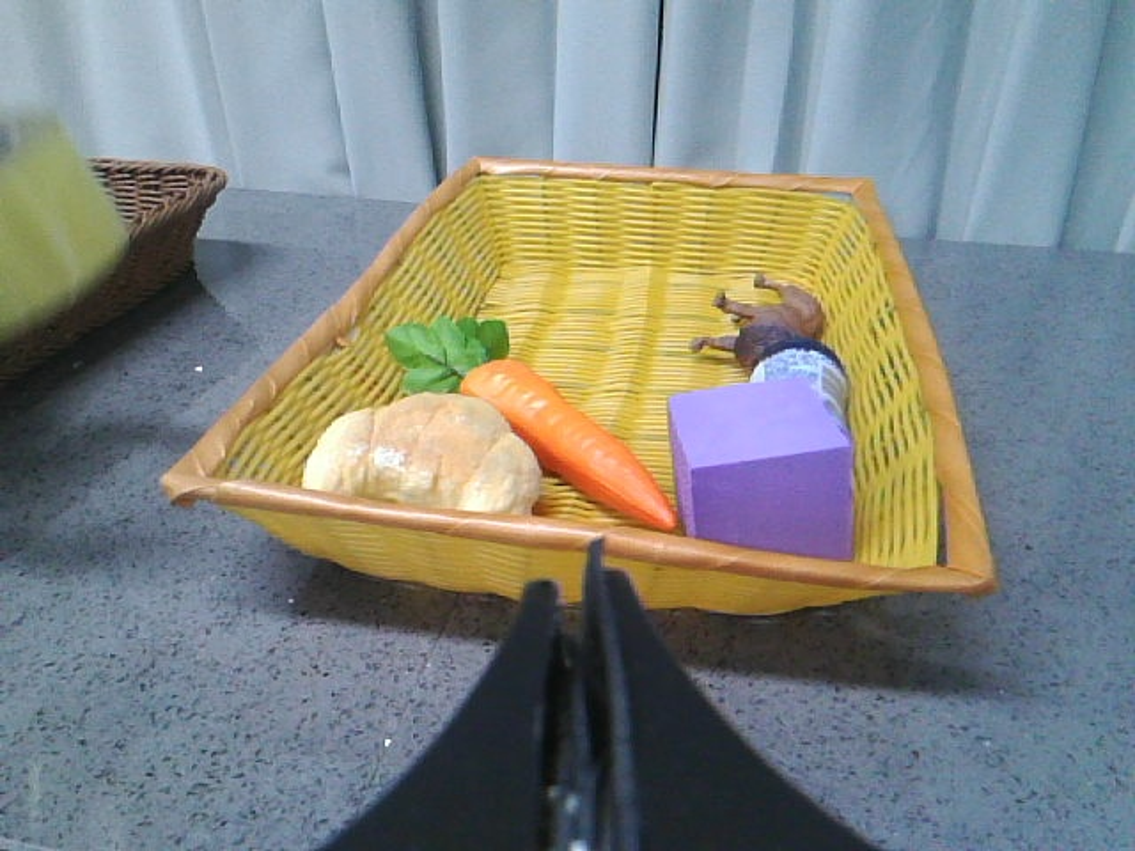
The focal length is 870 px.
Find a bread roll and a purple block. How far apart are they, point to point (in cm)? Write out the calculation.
Bread roll: pixel (422, 460), depth ≈ 35.4 cm
Purple block: pixel (758, 470), depth ≈ 32.5 cm
Difference in the image plane ≈ 12.9 cm
Depth difference = 35.4 − 32.5 = 2.9 cm
Straight-line distance = √(difference in the image plane² + depth difference²) = √(12.9² + 2.9²) = 13.2 cm
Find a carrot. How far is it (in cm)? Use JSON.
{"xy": [570, 442], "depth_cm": 39.8}
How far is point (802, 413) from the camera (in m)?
0.35
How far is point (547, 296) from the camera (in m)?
0.60
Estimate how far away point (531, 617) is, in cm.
9.9
